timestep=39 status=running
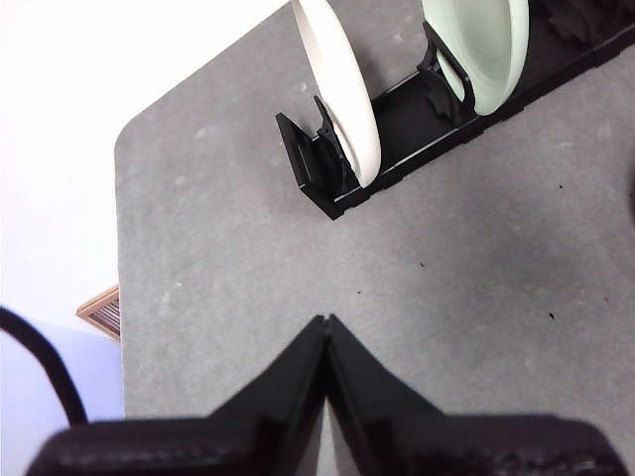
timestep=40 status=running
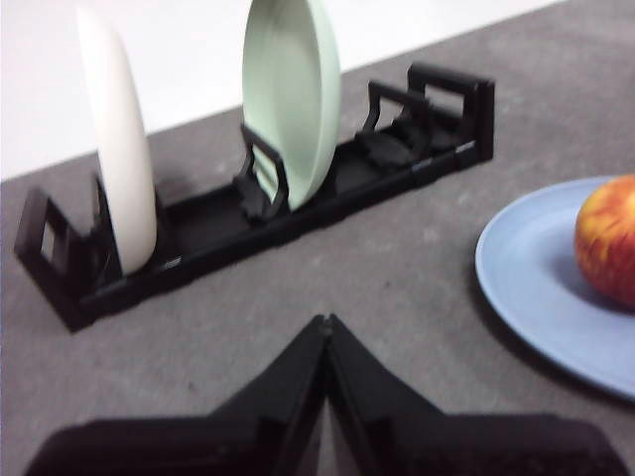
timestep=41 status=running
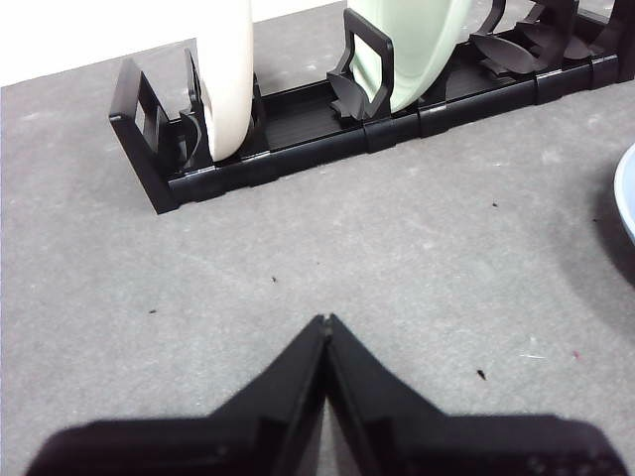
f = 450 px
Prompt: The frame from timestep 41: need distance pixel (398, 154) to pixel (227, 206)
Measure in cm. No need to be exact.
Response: Best guess: 14 cm.

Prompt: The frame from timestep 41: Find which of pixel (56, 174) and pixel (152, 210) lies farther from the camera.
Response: My answer is pixel (56, 174).

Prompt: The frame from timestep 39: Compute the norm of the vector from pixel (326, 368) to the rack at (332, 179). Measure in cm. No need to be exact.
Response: The distance is about 44 cm.

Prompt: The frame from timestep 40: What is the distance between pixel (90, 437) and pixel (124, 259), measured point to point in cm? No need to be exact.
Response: Estimated: 29 cm.

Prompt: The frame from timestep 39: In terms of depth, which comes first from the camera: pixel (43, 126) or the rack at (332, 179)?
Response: I'd say the rack at (332, 179).

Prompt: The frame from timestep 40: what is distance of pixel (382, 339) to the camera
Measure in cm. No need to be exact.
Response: About 28 cm.

